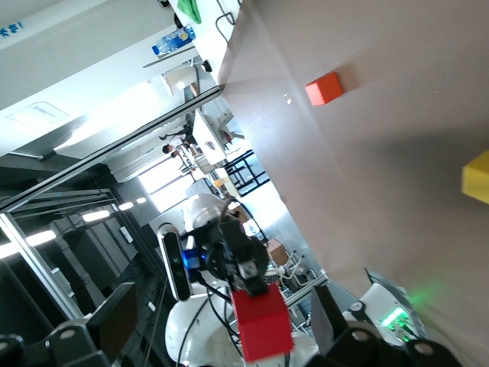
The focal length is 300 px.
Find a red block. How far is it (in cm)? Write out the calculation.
Position in the image: (325, 88)
Opposite edges: (309, 97), (339, 82)
Size in the image = sqrt((339 - 309)^2 + (97 - 82)^2) = 34 px
True size: about 6.7 cm
Depth = focal length * true size / size in the image = 300 * 6.7 / 34 = 59.1 cm
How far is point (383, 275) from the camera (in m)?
0.926
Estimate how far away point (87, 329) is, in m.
0.112
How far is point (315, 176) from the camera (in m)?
0.996
